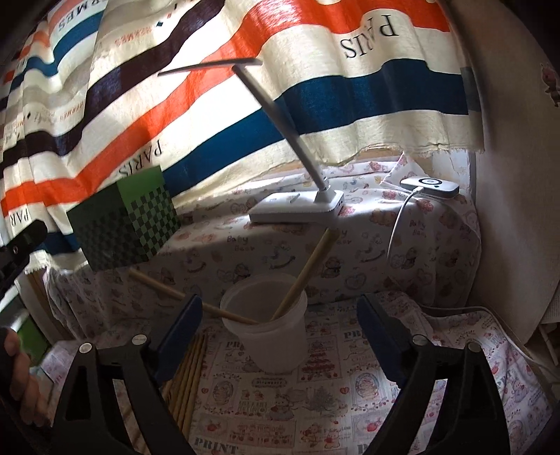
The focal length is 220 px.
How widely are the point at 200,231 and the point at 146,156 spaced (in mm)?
218

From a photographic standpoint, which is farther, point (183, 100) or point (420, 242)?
point (183, 100)

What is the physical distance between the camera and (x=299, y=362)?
0.238 metres

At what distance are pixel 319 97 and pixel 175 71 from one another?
278mm

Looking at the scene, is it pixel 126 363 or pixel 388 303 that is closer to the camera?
pixel 126 363

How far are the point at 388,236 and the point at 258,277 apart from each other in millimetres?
190

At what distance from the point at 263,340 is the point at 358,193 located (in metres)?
0.273

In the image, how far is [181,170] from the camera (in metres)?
0.375

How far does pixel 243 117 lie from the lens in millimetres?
316

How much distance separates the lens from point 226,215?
38.7cm

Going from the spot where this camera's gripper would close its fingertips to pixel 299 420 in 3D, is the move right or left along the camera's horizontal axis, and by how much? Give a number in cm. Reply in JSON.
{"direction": "right", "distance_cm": 1.9}

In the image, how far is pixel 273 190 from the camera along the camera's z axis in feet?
1.242

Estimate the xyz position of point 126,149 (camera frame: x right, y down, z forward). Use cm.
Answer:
(-31.5, -17.8, 33.1)

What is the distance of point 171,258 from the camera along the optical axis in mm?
306

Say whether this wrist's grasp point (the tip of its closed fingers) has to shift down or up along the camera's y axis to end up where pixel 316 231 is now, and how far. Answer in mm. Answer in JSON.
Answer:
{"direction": "up", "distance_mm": 42}

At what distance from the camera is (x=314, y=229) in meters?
0.279

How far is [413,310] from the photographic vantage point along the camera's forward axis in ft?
0.818

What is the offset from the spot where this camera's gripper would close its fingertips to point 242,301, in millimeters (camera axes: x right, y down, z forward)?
(-48, 46, 129)

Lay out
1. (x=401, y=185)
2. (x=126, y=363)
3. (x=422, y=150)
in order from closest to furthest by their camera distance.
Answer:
(x=126, y=363) → (x=422, y=150) → (x=401, y=185)

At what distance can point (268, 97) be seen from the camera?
247 millimetres

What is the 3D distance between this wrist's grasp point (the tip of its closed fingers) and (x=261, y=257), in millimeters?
172

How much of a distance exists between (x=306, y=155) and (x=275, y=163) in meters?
0.104

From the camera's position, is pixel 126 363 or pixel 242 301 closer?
pixel 126 363

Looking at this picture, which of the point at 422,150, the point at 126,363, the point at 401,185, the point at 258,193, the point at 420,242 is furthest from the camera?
the point at 258,193

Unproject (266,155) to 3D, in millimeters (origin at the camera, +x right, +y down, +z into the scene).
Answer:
(-24, -138, 348)

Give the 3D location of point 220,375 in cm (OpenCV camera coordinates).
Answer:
(-8.1, 19.0, 24.1)

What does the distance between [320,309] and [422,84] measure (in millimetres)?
346
